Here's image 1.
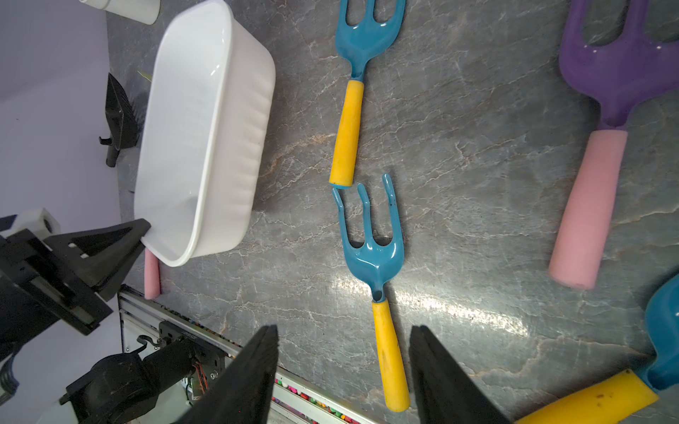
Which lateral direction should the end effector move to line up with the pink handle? Right
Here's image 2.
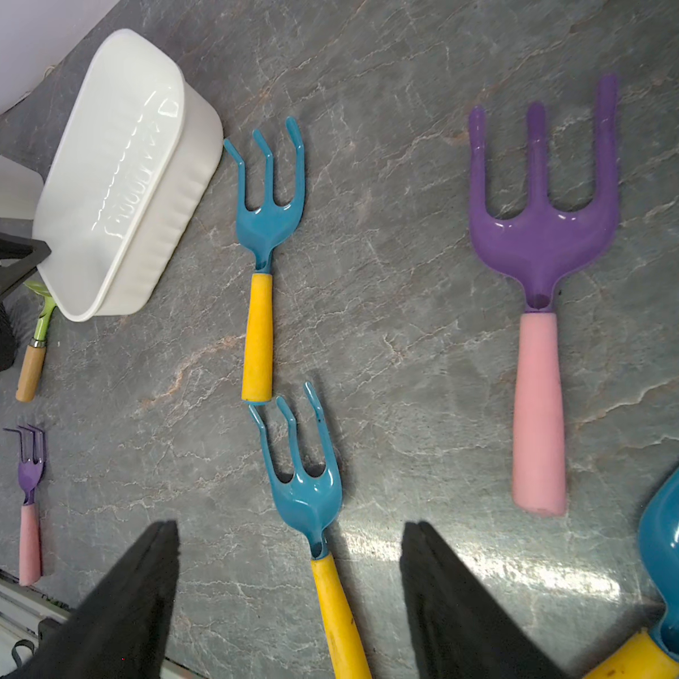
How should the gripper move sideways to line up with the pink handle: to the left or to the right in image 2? Right
